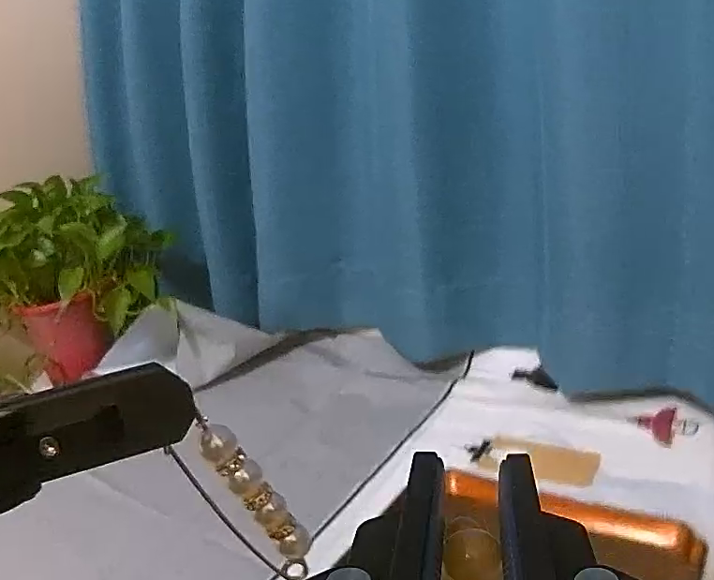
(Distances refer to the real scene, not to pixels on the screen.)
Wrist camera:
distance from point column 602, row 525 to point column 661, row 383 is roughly 21 cm
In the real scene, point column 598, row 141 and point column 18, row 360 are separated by 89 cm, point to point.
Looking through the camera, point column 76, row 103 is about 93 cm away.
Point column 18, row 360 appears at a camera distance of 83 cm.
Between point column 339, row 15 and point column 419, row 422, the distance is 51 cm.
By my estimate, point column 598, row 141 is 49 cm from the camera.
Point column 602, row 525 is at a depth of 40 cm.
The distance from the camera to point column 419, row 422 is 62 cm.
